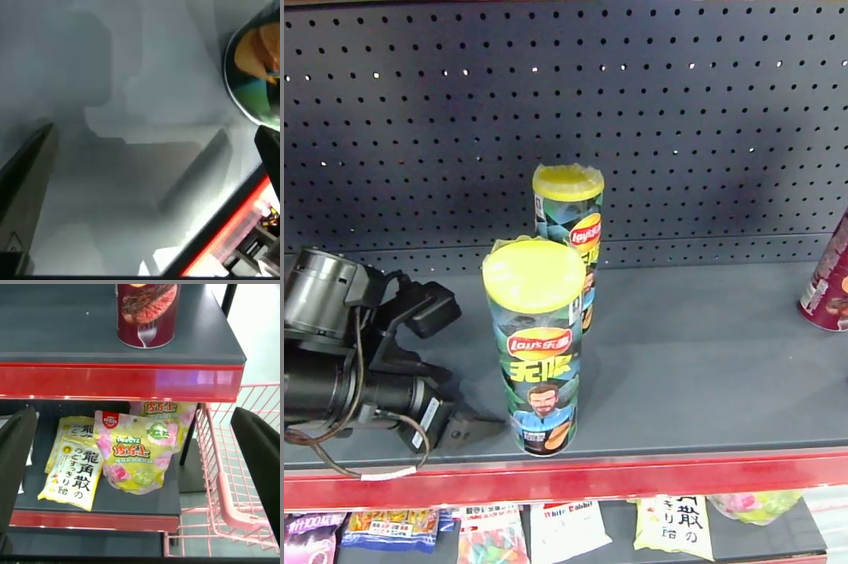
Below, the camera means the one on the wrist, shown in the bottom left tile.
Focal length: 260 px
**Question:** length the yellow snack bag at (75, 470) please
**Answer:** Roughly 7.2 inches

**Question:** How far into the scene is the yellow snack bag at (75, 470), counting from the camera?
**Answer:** Roughly 24.9 inches

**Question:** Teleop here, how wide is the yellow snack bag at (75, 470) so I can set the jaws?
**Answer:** Roughly 4.6 inches

